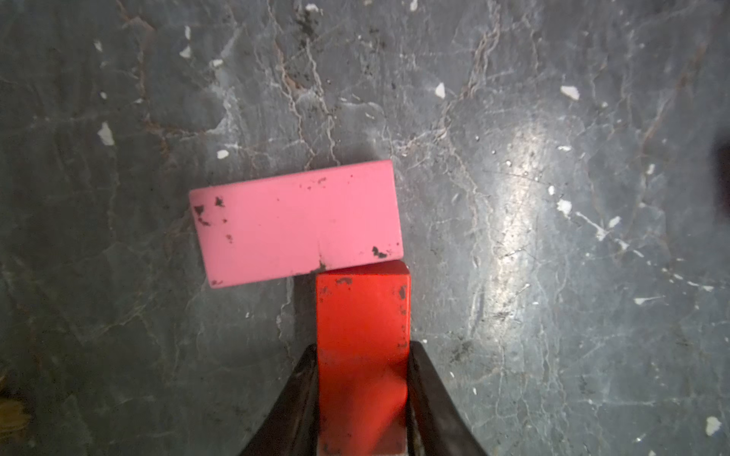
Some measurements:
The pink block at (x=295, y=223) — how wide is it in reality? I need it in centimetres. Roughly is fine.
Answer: about 3 centimetres
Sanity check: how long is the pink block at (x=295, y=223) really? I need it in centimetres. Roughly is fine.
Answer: about 6 centimetres
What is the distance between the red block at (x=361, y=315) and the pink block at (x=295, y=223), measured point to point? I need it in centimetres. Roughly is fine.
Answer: about 3 centimetres
